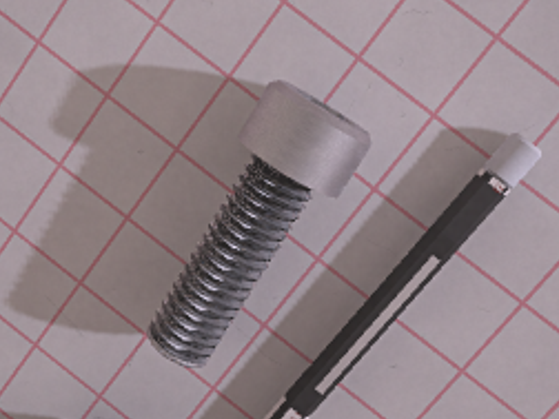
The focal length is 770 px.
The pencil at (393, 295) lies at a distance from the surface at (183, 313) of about 0.057 m.
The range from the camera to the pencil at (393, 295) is 0.211 m.
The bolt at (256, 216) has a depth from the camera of 0.198 m.
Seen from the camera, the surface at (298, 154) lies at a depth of 0.186 m.
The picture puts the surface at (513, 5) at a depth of 0.204 m.
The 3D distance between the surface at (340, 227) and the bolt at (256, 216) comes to 0.032 m.
